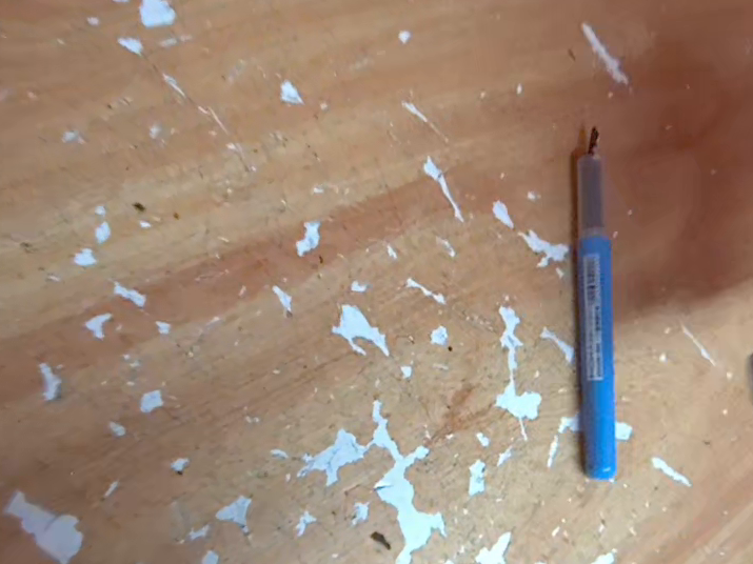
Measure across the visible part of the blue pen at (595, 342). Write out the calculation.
Physical size ≈ 12.4 cm
Opposite edges: (591, 131), (599, 479)
Apparent size = √((599 - 591)² + (479 - 131)²) = 348 px
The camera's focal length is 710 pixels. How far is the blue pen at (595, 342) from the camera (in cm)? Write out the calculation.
Distance from the camera = focal length × physical size / apparent size = 710 × 12.4 / 348 = 25.3 cm
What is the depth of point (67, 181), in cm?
18.9
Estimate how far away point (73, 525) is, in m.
0.174
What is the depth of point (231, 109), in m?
0.214
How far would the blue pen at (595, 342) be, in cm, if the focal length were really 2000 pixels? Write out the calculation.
Distance from the camera = focal length × physical size / apparent size = 2000 × 12.4 / 348 = 71.3 cm
